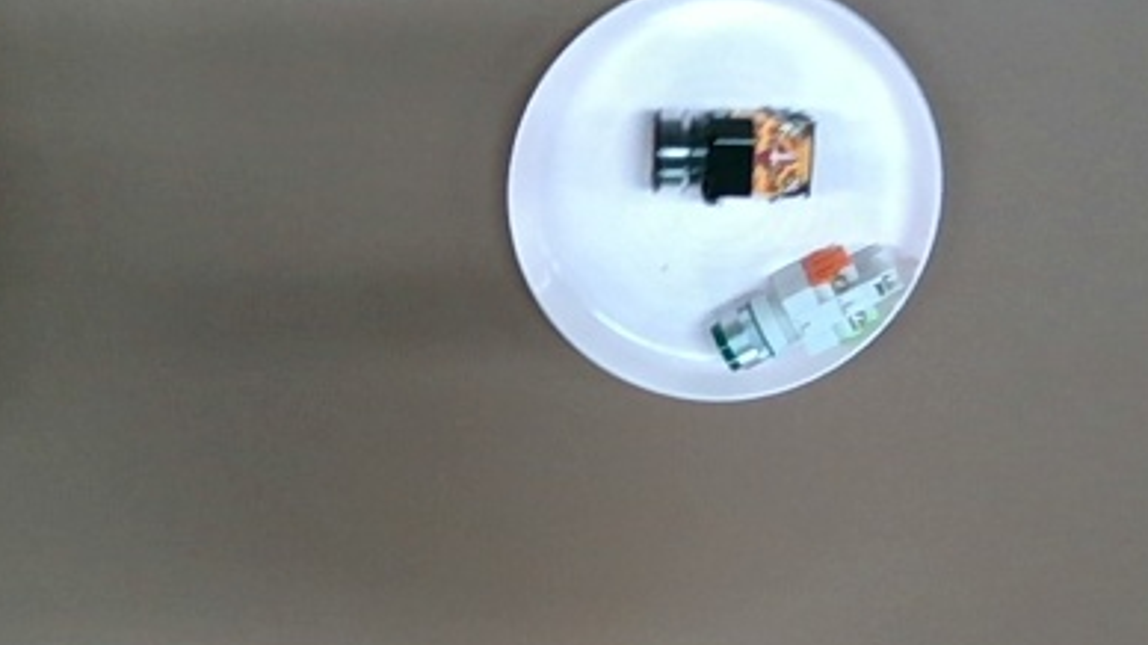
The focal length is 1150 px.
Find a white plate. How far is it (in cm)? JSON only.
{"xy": [631, 267], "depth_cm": 51.5}
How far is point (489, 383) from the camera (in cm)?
54.0
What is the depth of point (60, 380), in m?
0.544
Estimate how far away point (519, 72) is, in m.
0.487
